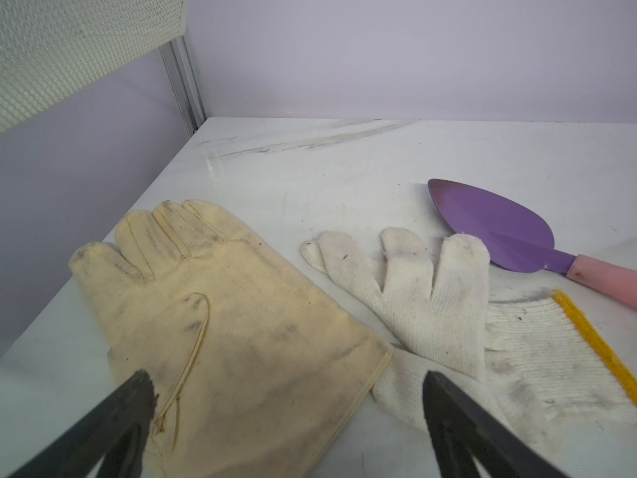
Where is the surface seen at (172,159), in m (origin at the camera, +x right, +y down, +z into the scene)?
(-0.199, -0.101, 0.343)

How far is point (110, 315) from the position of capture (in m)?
0.18

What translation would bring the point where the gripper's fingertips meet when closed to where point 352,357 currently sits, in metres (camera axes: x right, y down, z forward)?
(0.030, 0.018, 0.074)

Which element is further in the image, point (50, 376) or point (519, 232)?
point (519, 232)

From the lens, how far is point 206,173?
316 millimetres

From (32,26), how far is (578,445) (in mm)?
305

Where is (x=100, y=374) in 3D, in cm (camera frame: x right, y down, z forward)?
(-14.6, 8.4, 16.6)

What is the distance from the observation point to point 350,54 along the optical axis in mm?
365

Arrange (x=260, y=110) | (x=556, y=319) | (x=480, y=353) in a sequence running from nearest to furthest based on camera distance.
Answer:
1. (x=480, y=353)
2. (x=556, y=319)
3. (x=260, y=110)

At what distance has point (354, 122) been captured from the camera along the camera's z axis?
38.7 cm

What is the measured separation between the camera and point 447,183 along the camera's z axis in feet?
0.85

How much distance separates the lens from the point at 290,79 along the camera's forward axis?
1.294 feet

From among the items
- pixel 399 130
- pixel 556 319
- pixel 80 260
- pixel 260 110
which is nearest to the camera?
pixel 556 319

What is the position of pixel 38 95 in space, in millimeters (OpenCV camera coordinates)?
(-129, -62, 109)

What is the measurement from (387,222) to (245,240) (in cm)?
12.9

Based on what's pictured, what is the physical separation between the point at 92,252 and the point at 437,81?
1.447ft

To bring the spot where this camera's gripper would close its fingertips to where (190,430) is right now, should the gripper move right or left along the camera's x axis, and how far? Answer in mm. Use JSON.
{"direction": "left", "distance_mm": 59}

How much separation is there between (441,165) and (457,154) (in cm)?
2.8

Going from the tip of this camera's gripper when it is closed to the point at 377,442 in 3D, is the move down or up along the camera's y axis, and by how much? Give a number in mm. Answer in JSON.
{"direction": "down", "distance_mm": 50}

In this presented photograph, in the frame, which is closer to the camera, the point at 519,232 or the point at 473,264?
the point at 473,264

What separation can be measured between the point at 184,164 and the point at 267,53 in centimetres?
19.2

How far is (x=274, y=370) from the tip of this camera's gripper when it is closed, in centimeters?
7.8

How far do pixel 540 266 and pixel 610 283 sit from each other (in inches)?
1.33

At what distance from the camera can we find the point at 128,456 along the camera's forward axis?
0.253 ft

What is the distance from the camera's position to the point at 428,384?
3.88 inches

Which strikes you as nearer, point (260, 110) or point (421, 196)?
point (421, 196)

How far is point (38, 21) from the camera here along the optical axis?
9.8cm
